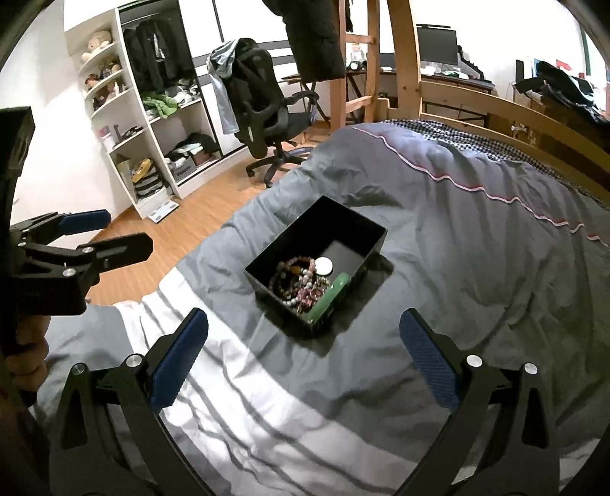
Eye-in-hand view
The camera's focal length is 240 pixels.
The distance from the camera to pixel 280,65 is 1861 mm.
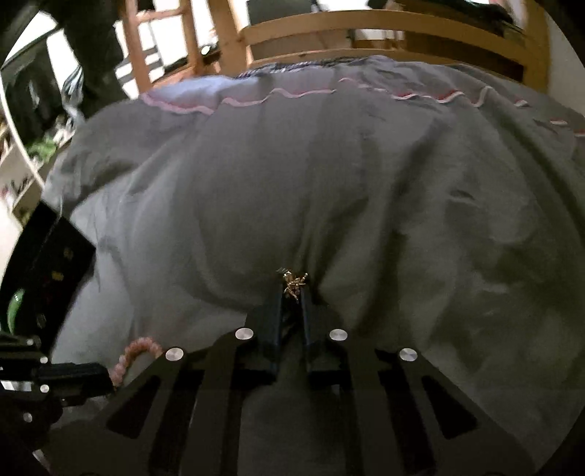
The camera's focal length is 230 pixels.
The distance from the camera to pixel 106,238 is 165 mm.
